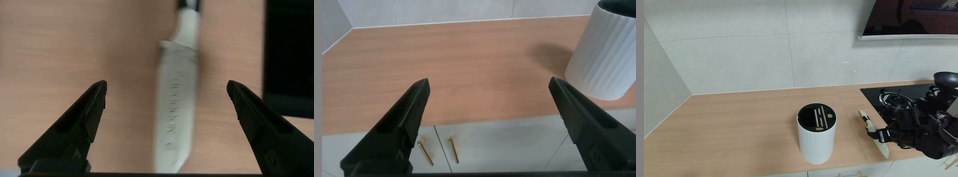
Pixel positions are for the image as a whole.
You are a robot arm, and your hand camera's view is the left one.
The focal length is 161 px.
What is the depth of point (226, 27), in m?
0.224
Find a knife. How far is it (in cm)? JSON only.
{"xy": [175, 115], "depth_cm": 19.2}
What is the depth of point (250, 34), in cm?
22.3
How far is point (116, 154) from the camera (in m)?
0.195
